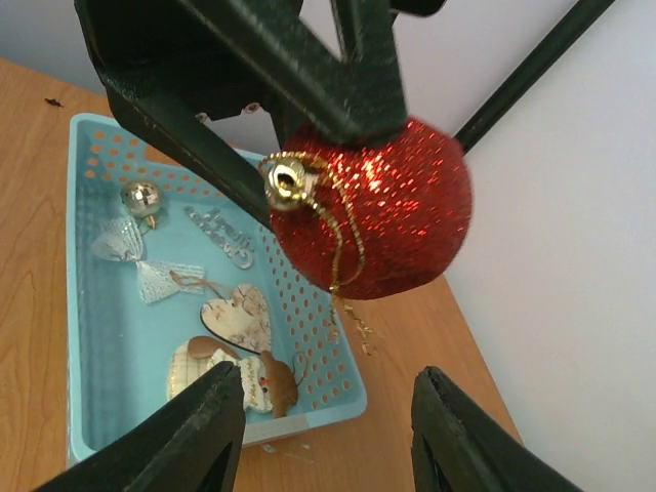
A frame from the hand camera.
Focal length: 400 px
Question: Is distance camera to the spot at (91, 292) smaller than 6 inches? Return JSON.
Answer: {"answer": false}

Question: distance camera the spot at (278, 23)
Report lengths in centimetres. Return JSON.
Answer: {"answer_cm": 7.2}

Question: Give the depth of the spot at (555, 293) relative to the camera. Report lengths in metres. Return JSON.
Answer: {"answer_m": 0.565}

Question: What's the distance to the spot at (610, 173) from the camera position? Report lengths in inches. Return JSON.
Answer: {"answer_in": 21.1}

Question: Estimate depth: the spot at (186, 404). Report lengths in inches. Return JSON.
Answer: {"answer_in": 2.8}

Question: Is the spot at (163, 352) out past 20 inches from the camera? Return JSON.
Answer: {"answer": false}

